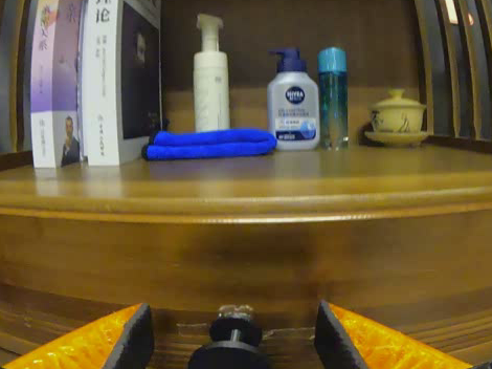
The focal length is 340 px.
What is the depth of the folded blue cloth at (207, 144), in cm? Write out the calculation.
Physical span ≈ 13.2 cm
Edges: (146, 147), (276, 141)
Apparent span = √((276 - 146)² + (147 - 141)²) = 130 px
Depth = focal length × physical span / apparent span = 340 × 13.2 / 130 = 34.5 cm
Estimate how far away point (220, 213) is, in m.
0.163
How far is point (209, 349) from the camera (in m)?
0.123
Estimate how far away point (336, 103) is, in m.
0.399
